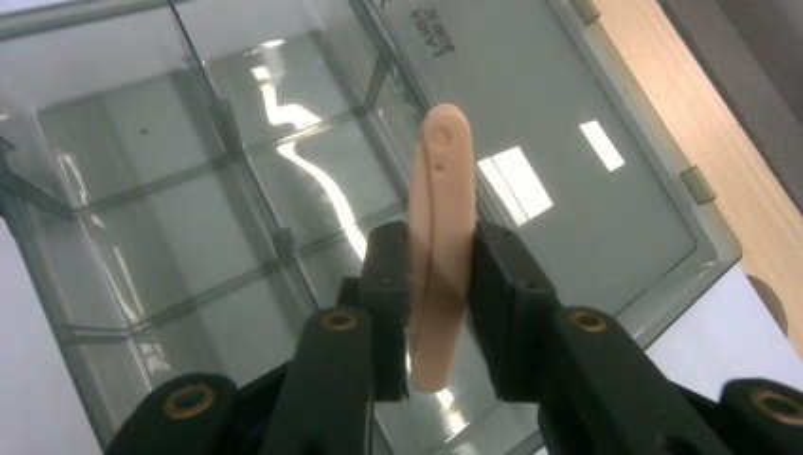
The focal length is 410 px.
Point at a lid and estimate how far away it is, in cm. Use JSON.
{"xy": [557, 143], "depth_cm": 20.9}
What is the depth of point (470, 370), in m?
0.172
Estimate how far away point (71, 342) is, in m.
0.143
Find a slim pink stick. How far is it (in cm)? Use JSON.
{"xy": [438, 236], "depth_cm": 8.6}
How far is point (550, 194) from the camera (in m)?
0.200
